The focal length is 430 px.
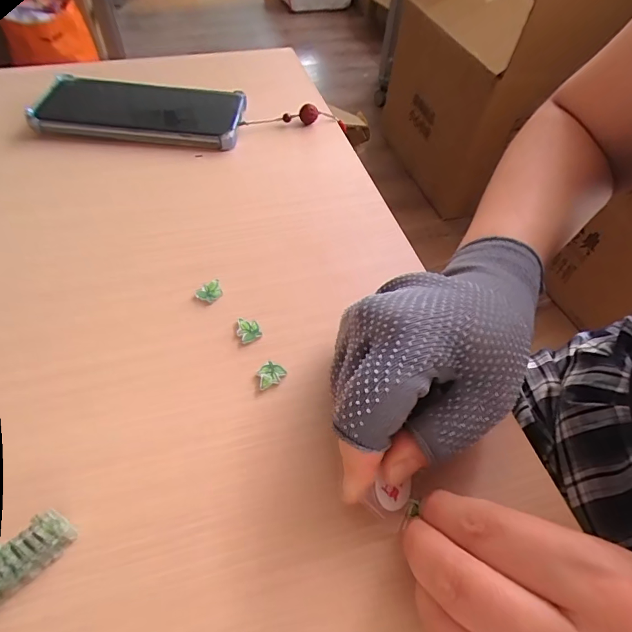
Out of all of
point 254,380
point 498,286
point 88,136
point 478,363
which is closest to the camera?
point 478,363

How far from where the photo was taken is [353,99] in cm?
211.0

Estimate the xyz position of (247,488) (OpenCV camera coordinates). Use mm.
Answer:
(-31, 80, 197)

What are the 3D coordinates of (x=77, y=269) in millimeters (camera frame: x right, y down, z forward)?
(-153, -30, 275)

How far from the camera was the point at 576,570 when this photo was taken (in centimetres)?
12.3

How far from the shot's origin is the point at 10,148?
0.346 m

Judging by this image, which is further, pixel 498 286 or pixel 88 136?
pixel 88 136

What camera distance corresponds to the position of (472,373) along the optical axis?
179mm

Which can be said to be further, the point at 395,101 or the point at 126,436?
the point at 395,101

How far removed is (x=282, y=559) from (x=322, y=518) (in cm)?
2.4

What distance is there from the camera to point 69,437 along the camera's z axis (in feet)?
0.678

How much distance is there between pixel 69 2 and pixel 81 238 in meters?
2.209

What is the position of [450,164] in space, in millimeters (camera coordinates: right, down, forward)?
(436, -491, 1388)

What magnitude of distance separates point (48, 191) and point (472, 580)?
357 mm

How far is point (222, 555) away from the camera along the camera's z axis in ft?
0.591

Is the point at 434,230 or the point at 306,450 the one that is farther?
the point at 434,230

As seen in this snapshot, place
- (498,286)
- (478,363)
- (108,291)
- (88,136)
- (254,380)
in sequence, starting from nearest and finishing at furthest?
(478,363), (498,286), (254,380), (108,291), (88,136)

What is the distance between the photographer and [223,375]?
0.765 ft

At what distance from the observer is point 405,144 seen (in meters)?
1.446

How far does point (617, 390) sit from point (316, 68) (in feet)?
7.287

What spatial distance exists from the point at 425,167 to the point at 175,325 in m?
1.347

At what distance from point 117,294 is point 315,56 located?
7.989 feet

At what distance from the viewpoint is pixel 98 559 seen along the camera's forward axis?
0.178m
